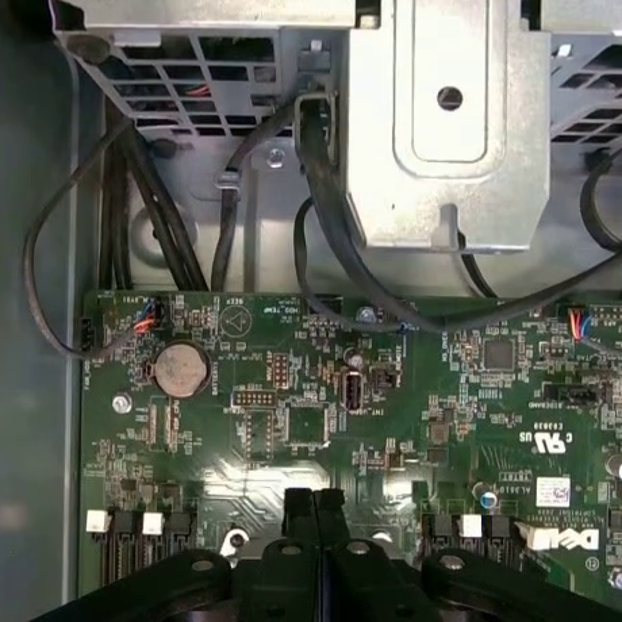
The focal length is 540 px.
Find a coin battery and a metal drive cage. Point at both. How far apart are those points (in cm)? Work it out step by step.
Coin battery: pixel (180, 368), depth ≈ 20.3 cm
Metal drive cage: pixel (449, 108), depth ≈ 12.8 cm
Gap in the image plane ≈ 10.6 cm
Depth gap = 20.3 − 12.8 = 7.5 cm
Straight-line distance = √(gap in the image plane² + depth gap²) = √(10.6² + 7.5²) = 13.0 cm
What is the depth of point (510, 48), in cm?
12.7
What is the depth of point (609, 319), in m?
0.207
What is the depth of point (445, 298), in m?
0.208
